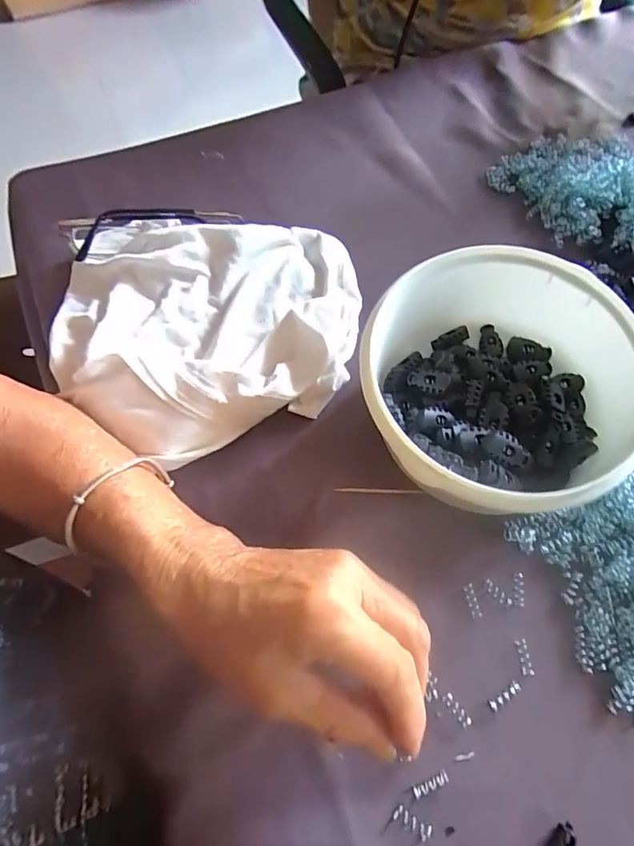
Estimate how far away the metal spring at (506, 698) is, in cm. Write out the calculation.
Edges: (489, 709), (520, 683)
True size ≈ 2.2 cm
Size in the image = √((520 − 489)² + (709 − 683)²) = 40 px
Focal length ≈ 460 px
Distance = focal length × true size ÷ size in the image = 460 × 2.2 ÷ 40 = 25.3 cm
